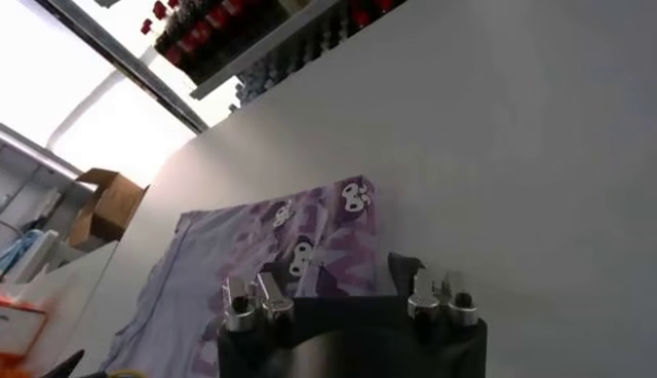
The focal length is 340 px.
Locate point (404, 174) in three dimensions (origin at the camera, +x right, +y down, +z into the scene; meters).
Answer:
(0.059, -0.015, 0.276)

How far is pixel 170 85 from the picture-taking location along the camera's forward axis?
1979 millimetres

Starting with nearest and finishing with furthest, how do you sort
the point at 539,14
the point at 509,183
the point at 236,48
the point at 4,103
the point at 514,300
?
1. the point at 514,300
2. the point at 509,183
3. the point at 539,14
4. the point at 236,48
5. the point at 4,103

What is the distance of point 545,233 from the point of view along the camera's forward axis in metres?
0.189

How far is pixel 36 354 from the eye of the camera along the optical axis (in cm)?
52.8

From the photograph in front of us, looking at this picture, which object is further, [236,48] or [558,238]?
[236,48]

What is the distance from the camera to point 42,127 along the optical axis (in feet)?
7.494

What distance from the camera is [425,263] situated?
221 millimetres

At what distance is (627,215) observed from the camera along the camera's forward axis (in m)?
0.171

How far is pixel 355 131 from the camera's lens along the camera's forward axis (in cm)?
34.6

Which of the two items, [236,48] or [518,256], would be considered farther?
[236,48]

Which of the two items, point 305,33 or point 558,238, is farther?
point 305,33

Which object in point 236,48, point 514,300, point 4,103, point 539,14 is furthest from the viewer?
point 4,103

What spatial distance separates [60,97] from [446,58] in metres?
2.566

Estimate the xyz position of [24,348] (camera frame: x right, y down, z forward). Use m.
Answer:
(-0.505, 0.255, 0.555)

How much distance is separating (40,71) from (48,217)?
1046 millimetres

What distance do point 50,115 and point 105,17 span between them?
3.059 feet

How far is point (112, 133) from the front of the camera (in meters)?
2.299

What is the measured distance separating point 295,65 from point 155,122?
1.468 metres

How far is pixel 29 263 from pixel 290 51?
1.040 metres

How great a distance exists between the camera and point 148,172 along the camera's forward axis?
8.467 ft

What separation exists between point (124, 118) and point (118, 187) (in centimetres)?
47.9

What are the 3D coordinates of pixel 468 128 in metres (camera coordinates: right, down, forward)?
(0.105, -0.049, 0.262)
